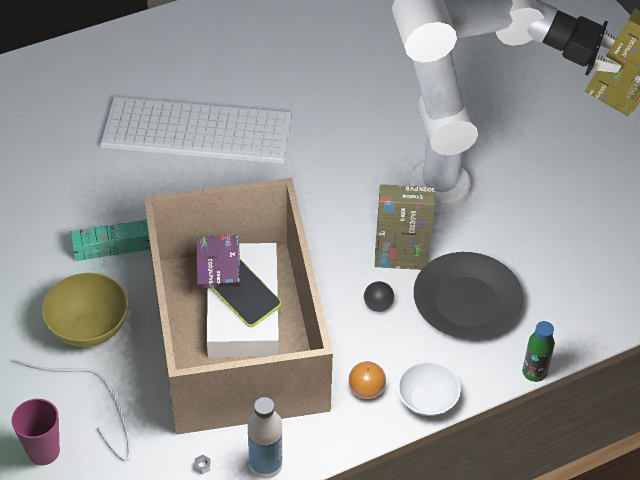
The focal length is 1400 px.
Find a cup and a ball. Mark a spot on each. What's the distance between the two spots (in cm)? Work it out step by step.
Cup: at (38, 430), depth ≈ 228.4 cm
Ball: at (379, 296), depth ≈ 244.1 cm
Gap across the image ≈ 60.1 cm
Depth gap = 244.1 − 228.4 = 15.7 cm
Straight-line distance = √(gap across the image² + depth gap²) = √(60.1² + 15.7²) = 62.1 cm
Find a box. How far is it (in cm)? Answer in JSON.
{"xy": [627, 76], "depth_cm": 248.2}
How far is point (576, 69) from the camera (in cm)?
288.2
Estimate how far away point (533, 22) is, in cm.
245.4
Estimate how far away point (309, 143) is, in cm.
273.8
